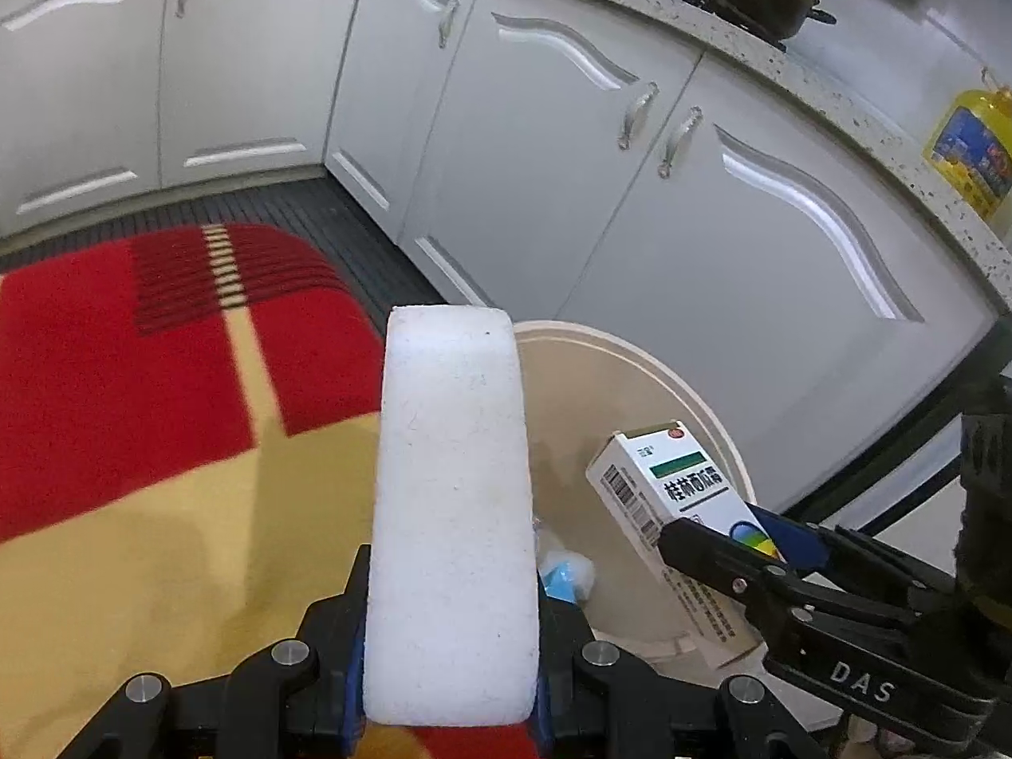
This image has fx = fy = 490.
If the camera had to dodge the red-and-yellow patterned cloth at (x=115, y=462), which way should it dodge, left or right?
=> Right.
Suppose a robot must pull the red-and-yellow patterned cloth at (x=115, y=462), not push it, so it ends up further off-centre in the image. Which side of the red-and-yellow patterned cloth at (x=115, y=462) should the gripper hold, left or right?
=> Left.
